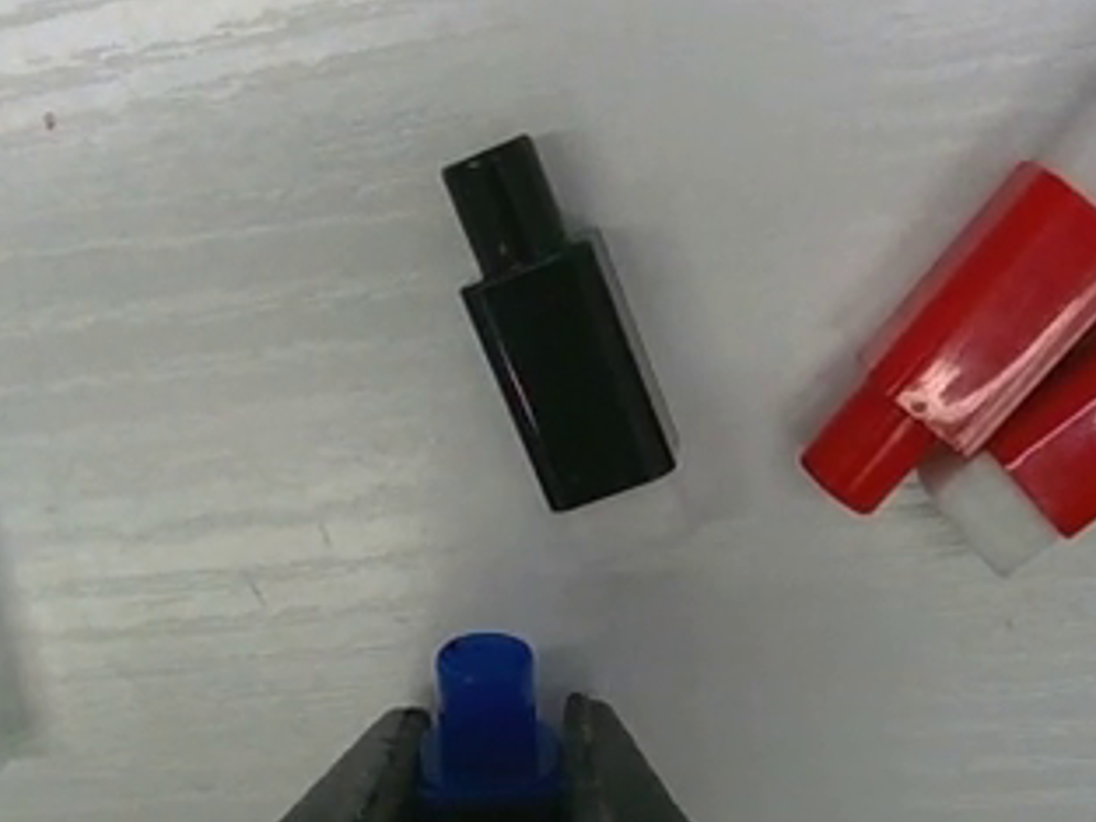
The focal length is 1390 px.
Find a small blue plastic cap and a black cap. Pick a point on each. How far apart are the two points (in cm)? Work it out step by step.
Small blue plastic cap: pixel (488, 753), depth ≈ 13.7 cm
Black cap: pixel (544, 306), depth ≈ 12.5 cm
Gap in the image plane ≈ 4.2 cm
Depth gap = 13.7 - 12.5 = 1.2 cm
Total distance = √(gap in the image plane² + depth gap²) = √(4.2² + 1.2²) = 4.4 cm
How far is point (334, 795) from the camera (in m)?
0.114
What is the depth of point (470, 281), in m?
0.135
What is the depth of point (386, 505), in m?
0.144
